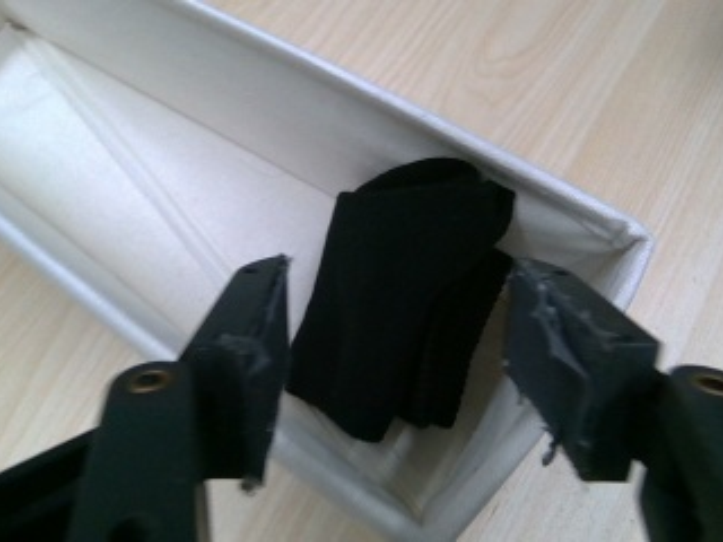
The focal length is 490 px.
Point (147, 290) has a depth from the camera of 25.0cm.
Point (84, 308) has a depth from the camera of 25.3cm.
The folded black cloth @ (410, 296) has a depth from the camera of 17.1cm.
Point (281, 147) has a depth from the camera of 24.4cm.
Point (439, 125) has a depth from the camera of 15.1cm.
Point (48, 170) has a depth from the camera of 28.5cm.
